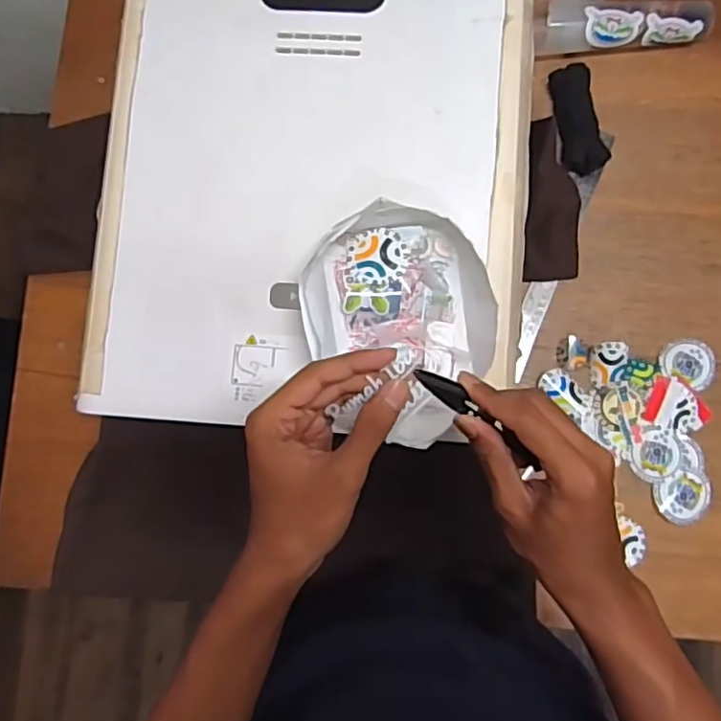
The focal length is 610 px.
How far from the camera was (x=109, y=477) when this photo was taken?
0.680 metres

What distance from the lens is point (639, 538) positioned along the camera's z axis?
2.282 feet

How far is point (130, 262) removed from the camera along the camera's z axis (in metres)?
0.574

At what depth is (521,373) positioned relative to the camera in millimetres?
698

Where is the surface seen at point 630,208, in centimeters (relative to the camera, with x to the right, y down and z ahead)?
(32.2, -18.2, 71.5)

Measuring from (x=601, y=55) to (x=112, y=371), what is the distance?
656mm

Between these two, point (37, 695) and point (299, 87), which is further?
point (37, 695)

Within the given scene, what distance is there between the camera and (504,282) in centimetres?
55.7

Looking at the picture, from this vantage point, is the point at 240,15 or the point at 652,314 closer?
the point at 240,15

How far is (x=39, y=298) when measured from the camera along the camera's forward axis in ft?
2.449

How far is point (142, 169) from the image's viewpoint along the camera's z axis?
576 mm

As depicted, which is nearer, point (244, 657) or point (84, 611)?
point (244, 657)

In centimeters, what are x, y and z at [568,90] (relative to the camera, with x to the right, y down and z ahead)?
(24.8, -32.3, 70.5)

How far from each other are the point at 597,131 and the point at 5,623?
163.2 centimetres

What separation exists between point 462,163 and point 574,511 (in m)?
0.339

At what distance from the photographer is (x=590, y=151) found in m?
0.696

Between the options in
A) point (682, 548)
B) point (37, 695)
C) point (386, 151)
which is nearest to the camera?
point (386, 151)

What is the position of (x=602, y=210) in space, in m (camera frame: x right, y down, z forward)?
(0.288, -0.180, 0.713)

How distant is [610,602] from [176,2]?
2.067ft

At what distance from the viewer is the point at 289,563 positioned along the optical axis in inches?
14.00

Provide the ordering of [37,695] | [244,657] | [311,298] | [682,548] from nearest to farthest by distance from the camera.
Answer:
[244,657] → [311,298] → [682,548] → [37,695]

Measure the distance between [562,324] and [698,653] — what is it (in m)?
1.096

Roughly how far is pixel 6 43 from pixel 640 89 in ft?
5.498
